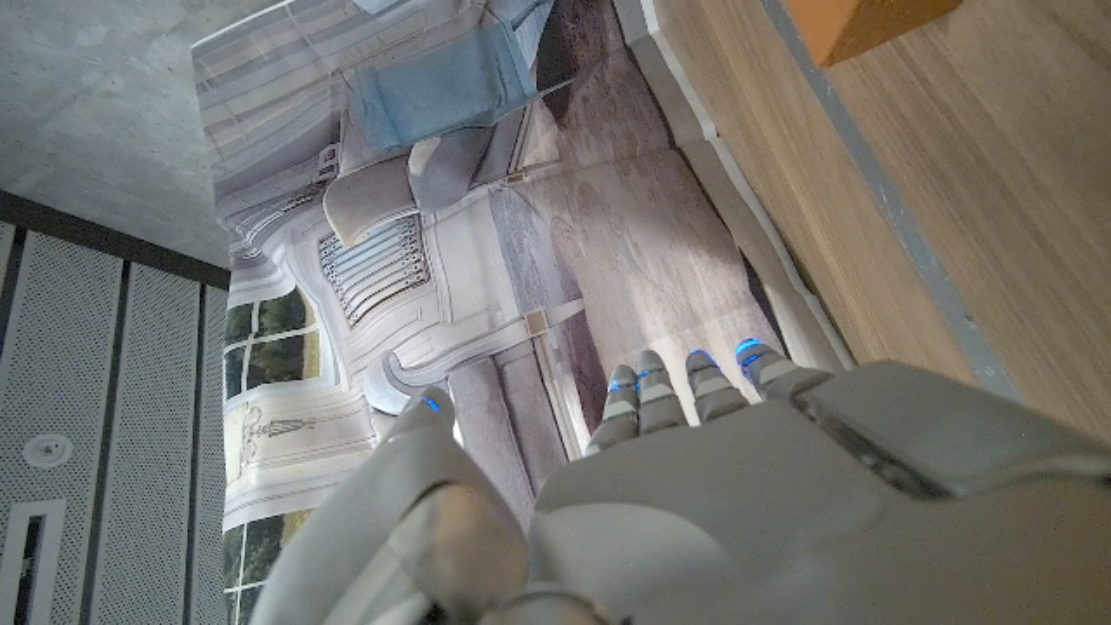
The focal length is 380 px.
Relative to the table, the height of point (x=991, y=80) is 0 cm.
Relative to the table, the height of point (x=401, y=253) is 44 cm.
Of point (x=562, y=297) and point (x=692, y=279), point (x=562, y=297) is higher.
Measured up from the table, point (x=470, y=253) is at 33 cm.
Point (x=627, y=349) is 18 cm above the table.
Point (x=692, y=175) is 6 cm above the table.
